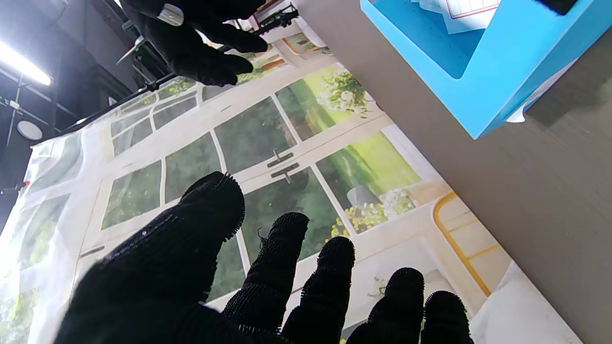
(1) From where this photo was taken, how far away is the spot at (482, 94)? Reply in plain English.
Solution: Somewhere near 23.2 cm.
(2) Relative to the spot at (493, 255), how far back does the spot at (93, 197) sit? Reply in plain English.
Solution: The gap is 25.1 cm.
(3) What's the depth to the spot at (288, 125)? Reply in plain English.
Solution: It's roughly 66.6 cm from the lens.
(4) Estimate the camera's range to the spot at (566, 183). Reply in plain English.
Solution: Approximately 26.1 cm.
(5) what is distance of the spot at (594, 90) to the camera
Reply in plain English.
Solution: It's roughly 19.8 cm from the lens.
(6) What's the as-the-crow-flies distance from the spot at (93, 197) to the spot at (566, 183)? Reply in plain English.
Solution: 90.2 cm or so.
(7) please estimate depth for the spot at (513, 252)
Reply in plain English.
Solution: It's 40.1 cm away.
